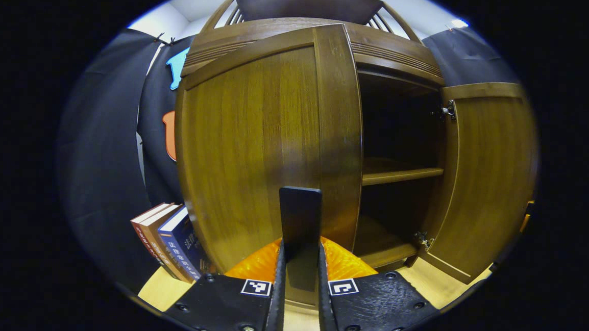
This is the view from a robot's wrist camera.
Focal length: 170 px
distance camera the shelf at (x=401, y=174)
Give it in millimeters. 230 millimeters.
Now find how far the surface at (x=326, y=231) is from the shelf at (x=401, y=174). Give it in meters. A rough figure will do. 0.18 meters.
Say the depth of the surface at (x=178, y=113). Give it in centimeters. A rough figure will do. 19 centimeters.
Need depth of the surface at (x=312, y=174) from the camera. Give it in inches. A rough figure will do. 6 inches.
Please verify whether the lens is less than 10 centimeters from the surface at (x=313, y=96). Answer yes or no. No.
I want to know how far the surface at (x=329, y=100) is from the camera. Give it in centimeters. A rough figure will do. 13 centimeters.
